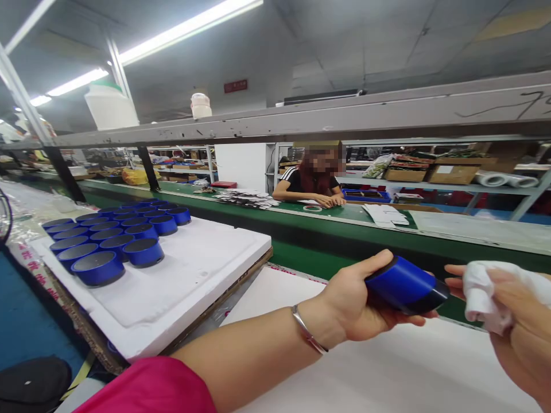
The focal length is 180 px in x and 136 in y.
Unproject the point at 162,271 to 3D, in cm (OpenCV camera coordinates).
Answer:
(-20.1, 15.3, 29.3)

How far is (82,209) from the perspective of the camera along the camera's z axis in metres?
0.83

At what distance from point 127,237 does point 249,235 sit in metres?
0.27

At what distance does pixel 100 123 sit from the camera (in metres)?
0.62

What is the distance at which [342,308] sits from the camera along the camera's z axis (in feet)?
0.63

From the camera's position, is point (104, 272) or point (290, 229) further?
point (290, 229)

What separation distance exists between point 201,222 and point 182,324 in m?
0.33

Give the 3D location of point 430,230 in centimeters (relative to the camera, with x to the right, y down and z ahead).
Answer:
(56.7, 11.8, 75.4)

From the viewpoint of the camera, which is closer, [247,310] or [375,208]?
[247,310]

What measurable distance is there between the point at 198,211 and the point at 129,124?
542 mm

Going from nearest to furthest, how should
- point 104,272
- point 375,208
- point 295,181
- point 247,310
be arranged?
point 104,272 → point 247,310 → point 375,208 → point 295,181

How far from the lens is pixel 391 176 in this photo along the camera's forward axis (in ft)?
6.11

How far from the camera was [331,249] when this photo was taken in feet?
2.11

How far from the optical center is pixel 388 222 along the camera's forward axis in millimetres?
811

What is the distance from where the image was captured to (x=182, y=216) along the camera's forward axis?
477 millimetres

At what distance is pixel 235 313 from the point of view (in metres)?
0.32

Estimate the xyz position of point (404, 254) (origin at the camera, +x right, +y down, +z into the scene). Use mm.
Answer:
(370, 185, 578)

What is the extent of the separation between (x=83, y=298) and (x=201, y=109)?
32.95 inches

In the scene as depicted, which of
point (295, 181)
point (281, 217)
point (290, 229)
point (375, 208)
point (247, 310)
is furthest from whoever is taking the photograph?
point (295, 181)

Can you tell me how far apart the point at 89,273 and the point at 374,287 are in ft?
1.29

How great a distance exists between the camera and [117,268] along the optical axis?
0.27 metres

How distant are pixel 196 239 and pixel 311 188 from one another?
3.046 feet
